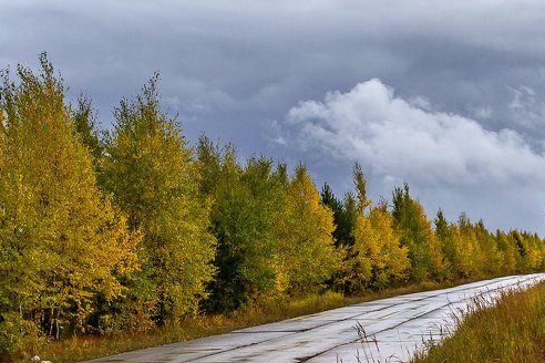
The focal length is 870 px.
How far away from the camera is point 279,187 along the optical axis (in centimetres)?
5199

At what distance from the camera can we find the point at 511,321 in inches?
794

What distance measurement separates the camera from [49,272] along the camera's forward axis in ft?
86.2

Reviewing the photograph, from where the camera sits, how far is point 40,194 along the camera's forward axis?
26504 mm

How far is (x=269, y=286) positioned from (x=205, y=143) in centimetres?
1195

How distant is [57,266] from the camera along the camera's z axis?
25.5 metres

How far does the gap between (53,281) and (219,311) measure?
14.9 m

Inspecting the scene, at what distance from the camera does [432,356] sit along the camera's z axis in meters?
14.3

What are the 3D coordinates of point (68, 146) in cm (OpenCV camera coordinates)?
(-640, -106, 2727)

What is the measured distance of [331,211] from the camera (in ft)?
191

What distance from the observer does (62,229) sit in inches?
1019

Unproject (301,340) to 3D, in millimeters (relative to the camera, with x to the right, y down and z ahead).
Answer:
(842, 4569, 24530)

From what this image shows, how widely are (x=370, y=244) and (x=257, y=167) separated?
17925mm

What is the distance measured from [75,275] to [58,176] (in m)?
3.11

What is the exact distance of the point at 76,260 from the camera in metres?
26.7

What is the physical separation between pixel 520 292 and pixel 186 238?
13344mm

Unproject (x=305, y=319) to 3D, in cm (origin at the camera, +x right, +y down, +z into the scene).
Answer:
(139, 587, 3641)
